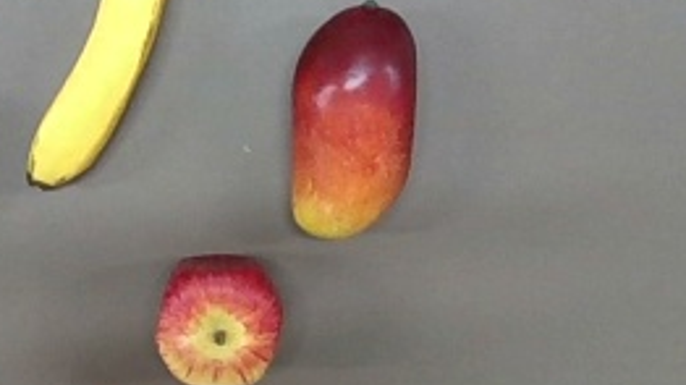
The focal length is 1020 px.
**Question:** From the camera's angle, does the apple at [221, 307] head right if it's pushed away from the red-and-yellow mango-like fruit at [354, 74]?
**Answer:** No.

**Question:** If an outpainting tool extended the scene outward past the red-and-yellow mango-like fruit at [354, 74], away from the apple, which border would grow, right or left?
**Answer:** Right.

